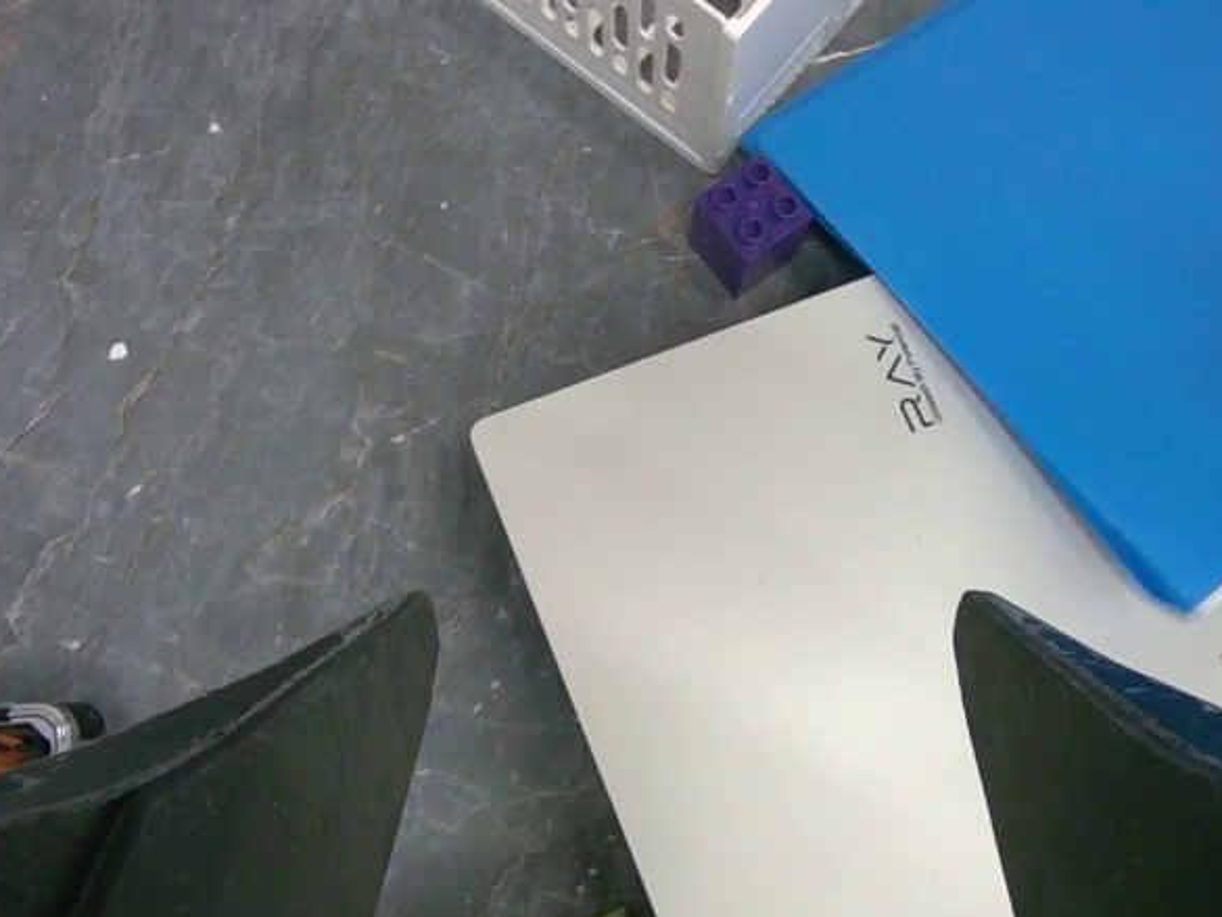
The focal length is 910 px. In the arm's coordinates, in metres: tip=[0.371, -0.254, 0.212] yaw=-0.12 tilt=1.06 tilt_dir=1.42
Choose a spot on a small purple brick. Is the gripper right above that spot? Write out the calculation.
Small purple brick: pixel (748, 214)
Where the gripper would land: (674, 644)
Offset right in the image ≈ 0.029 m
Offset up in the image ≈ 0.159 m
Image right, in the arm's axes = (cos(yaw), sin(yaw)) = (cos(-0.12), sin(-0.12)) = (0.993, -0.120)
Image up, in the arm's axes = (-sin(yaw), cos(yaw)) = (0.120, 0.993)
Move = offset right * image right + offset up * image up = 0.029 * (0.993, -0.120) + 0.159 * (0.120, 0.993) = (0.048, 0.154) m
Goal = tip + move = (0.371, -0.254) + (0.048, 0.154) = (0.419, -0.100) m
Length of the move = sqrt(0.048^2 + 0.154^2) = 0.161 m
Lined up (within 0.02 m)? 0.161 >= 0.02, so no
